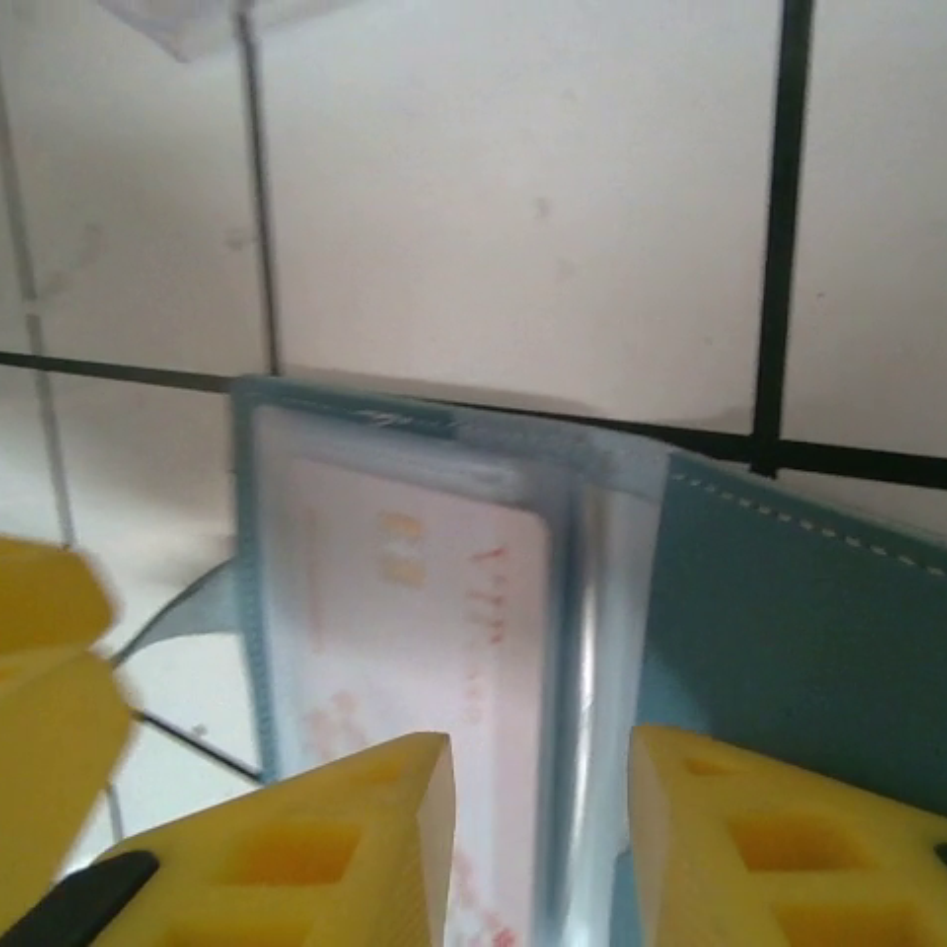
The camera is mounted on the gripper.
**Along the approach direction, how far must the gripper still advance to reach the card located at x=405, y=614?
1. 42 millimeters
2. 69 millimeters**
1

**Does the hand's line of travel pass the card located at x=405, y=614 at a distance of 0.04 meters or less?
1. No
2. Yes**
2

